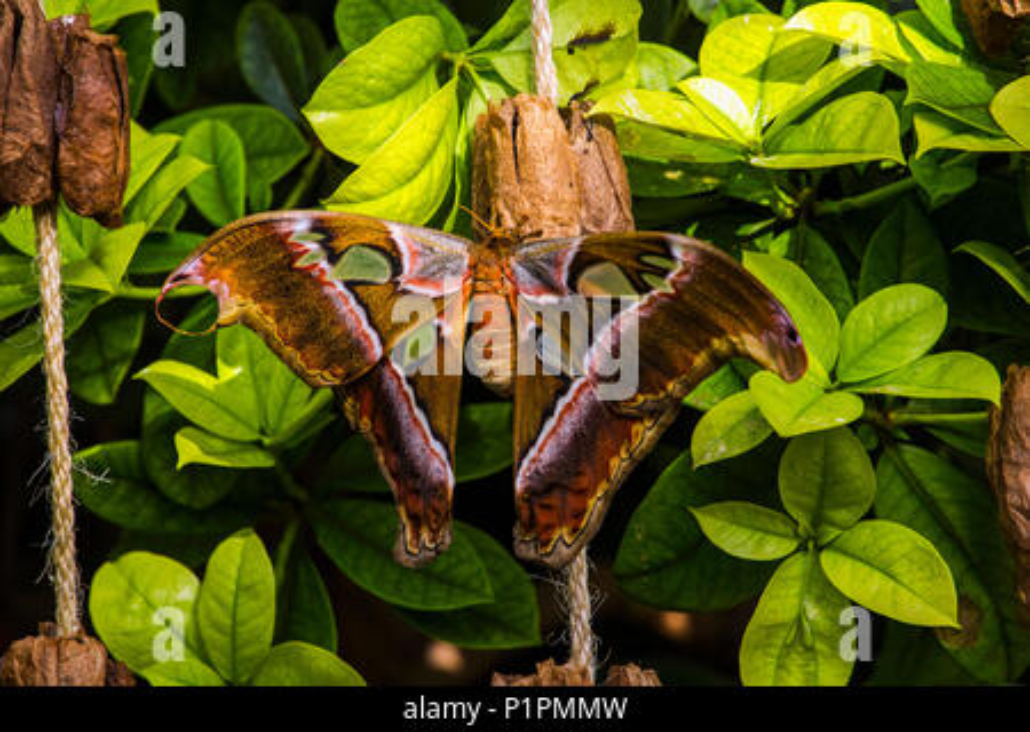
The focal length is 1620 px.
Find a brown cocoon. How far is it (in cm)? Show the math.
Location: (92, 120)
Endpoints: (83, 17), (104, 225)
Size in the image = sqrt((104 - 83)**2 + (225 - 17)**2) = 209 px
Physical size ~ 6.1 cm
Distance from the camera = focal length * physical size / size in the image = 1620 * 6.1 / 209 = 47.3 cm
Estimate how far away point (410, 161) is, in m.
0.481
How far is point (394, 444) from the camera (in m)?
0.456
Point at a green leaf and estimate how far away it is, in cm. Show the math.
Location: (383, 573)
Endpoints: (310, 518), (490, 600)
Size in the image = sqrt((490 - 310)**2 + (600 - 518)**2) = 198 px
Physical size ~ 6.6 cm
Distance from the camera = focal length * physical size / size in the image = 1620 * 6.6 / 198 = 54.0 cm
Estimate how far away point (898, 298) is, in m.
0.475
